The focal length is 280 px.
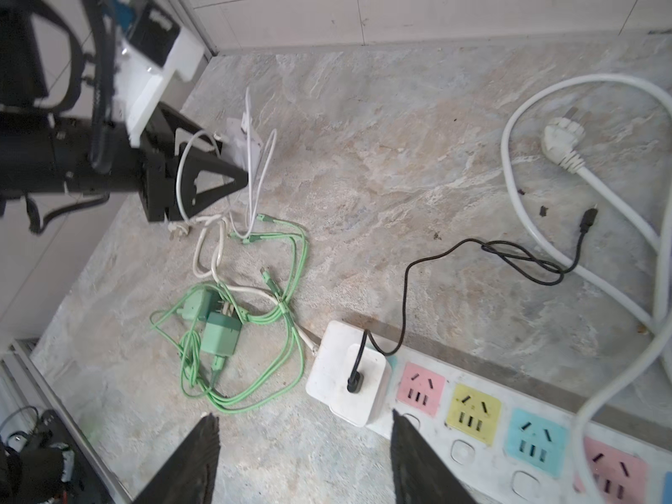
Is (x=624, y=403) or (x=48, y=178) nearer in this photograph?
(x=48, y=178)

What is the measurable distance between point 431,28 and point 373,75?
10.7 centimetres

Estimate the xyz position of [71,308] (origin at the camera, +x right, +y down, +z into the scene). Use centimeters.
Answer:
(-50.8, 9.9, 47.8)

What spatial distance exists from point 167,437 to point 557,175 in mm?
539

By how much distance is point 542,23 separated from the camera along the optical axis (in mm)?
424

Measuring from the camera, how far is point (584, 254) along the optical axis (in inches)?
11.72

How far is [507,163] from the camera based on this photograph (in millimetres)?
335

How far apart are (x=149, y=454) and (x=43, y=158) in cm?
34.6

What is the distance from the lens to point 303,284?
14.38 inches

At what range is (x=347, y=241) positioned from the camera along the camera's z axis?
372mm

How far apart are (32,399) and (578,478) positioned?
72.8cm

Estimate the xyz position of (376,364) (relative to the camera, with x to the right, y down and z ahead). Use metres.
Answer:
(0.030, 0.083, 0.223)

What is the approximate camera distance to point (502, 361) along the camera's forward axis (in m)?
0.279

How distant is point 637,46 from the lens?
0.370m

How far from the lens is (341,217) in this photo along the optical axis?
38.9 cm

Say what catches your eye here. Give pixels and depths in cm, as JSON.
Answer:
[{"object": "free pink socket", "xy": [421, 389], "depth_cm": 25.9}]

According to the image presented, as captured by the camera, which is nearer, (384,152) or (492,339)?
(492,339)

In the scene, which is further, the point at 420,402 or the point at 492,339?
the point at 492,339
